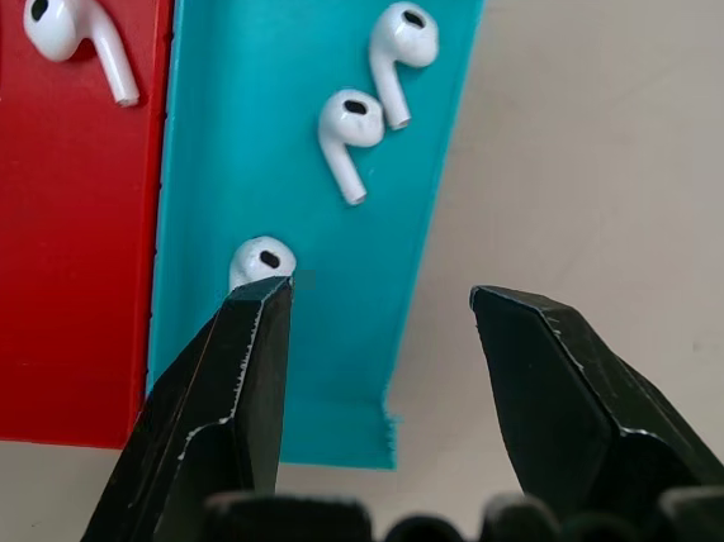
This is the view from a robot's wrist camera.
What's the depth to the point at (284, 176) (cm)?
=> 14.1
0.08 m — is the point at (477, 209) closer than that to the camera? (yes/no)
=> No
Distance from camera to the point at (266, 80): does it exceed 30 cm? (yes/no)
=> No
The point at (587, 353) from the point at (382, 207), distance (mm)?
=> 84
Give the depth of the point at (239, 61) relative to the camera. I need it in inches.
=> 5.2
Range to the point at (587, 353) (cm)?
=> 7.1
